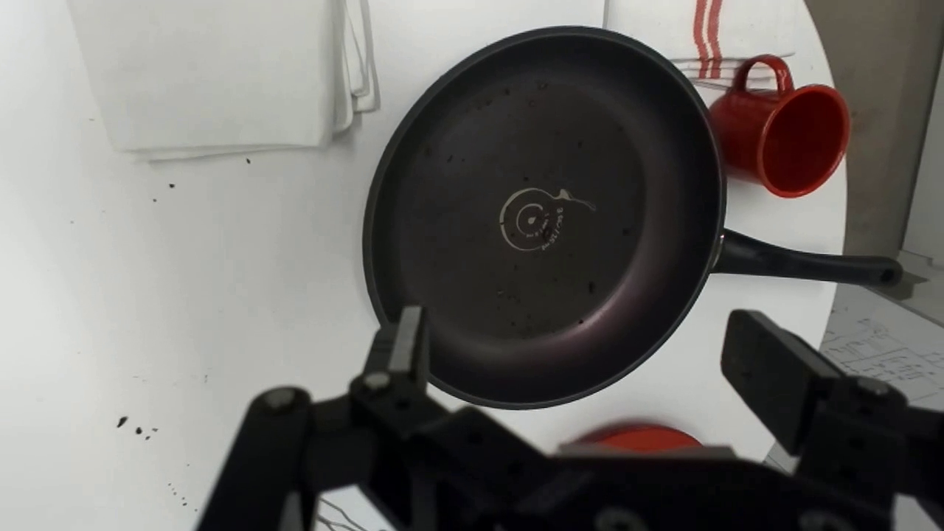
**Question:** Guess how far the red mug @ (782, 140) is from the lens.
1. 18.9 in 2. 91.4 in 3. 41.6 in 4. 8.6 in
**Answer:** 1. 18.9 in

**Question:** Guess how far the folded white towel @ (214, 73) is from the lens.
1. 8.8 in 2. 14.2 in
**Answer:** 2. 14.2 in

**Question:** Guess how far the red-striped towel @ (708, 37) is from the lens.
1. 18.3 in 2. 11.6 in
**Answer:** 1. 18.3 in

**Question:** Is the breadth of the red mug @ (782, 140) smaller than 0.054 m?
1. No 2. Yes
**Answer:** 1. No

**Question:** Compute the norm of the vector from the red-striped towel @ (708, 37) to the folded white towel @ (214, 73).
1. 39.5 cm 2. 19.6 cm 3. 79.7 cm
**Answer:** 1. 39.5 cm

